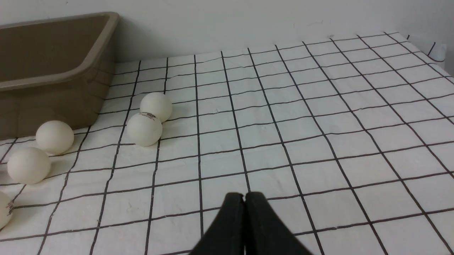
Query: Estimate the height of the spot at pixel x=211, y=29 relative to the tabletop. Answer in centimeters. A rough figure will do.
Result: 4 centimeters
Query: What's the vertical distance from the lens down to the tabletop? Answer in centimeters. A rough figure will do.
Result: 24 centimeters
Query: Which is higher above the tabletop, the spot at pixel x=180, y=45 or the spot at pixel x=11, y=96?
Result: the spot at pixel x=11, y=96
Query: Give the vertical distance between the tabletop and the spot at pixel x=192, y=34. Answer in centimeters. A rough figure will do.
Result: 4 centimeters
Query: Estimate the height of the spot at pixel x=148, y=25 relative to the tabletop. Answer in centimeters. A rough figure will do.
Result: 6 centimeters
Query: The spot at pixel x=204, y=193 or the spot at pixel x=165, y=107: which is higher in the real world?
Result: the spot at pixel x=165, y=107
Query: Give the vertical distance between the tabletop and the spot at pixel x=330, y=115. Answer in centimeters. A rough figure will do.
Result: 0 centimeters
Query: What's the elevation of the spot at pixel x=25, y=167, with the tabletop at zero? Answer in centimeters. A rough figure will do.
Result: 3 centimeters
